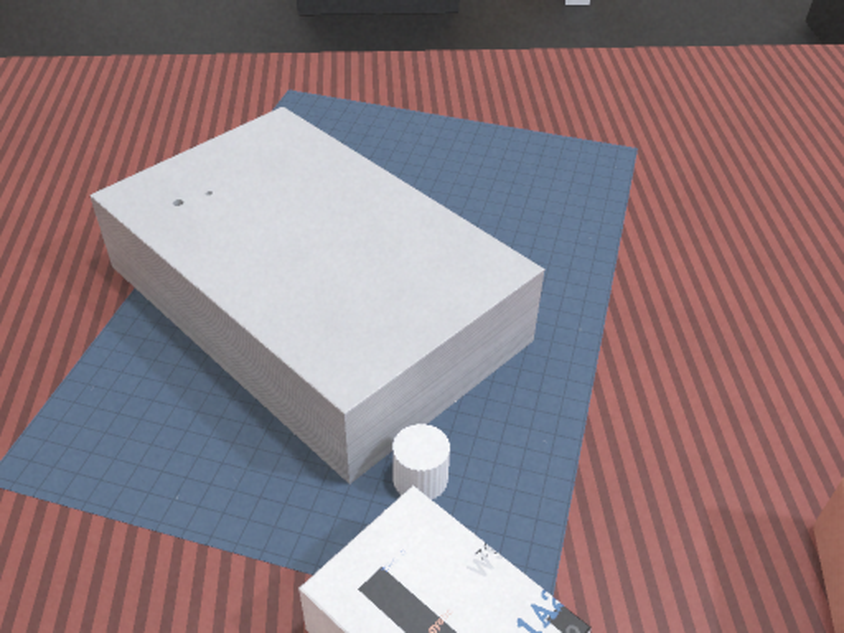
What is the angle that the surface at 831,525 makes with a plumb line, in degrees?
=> About 0°
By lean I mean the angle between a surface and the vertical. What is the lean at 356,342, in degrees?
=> About 90°
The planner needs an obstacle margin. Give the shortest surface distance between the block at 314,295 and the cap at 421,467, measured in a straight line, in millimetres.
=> About 8 millimetres
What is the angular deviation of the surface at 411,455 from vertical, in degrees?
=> About 89°
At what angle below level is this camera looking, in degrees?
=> About 45°
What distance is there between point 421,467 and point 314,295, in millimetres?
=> About 103 millimetres
